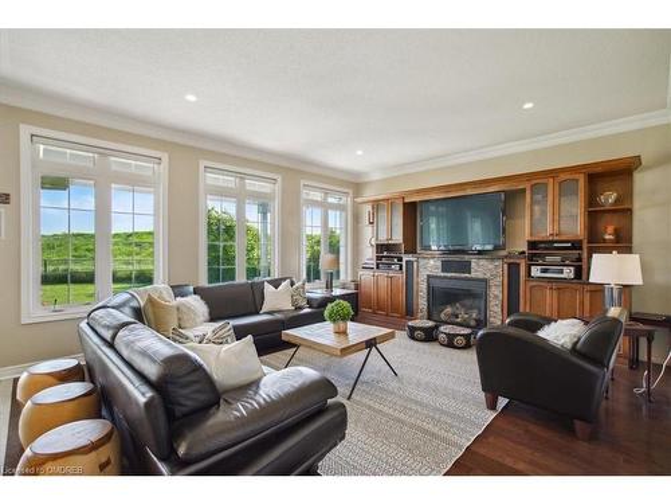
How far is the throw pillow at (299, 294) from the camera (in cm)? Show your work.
Endpoints: (298, 281), (300, 308)
Actual size ≈ 37.8 cm
Size in pixels = √((300 - 298)² + (308 - 281)²) = 27 px
Focal length ≈ 320 px
Depth = focal length × actual size / size in pixels = 320 × 37.8 / 27 = 448.0 cm
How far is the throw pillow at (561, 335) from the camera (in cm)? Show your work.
Endpoints: (536, 333), (583, 333)
Actual size ≈ 34.7 cm
Size in pixels = 583 - 536 = 47 px
Depth = focal length × actual size / size in pixels = 320 × 34.7 / 47 = 236.3 cm
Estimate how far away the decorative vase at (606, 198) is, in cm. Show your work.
Endpoints: (596, 198), (618, 198)
Actual size ≈ 26.3 cm
Size in pixels = 618 - 596 = 22 px
Depth = focal length × actual size / size in pixels = 320 × 26.3 / 22 = 382.5 cm
